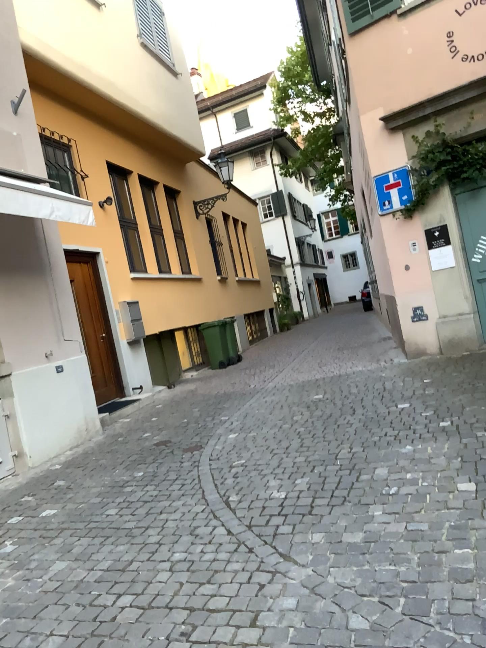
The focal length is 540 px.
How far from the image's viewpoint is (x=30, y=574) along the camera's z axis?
3.03 metres

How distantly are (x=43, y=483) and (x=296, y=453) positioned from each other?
2240 mm

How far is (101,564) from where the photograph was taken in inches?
119

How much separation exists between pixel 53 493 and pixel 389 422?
2877mm

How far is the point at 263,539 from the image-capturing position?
301 centimetres

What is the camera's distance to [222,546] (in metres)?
3.01

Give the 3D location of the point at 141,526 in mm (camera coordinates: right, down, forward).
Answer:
(-644, 1349, 3471)

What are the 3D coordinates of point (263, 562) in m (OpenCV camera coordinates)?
(0.11, 1.25, 2.76)

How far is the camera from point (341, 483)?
11.7 feet

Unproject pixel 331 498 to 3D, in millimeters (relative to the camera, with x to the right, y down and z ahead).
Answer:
(559, 1131, 3357)

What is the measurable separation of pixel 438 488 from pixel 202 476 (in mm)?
1852

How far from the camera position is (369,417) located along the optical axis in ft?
16.2

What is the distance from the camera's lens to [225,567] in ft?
9.08

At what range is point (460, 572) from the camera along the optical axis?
2.35 m

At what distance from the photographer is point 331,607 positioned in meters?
2.27
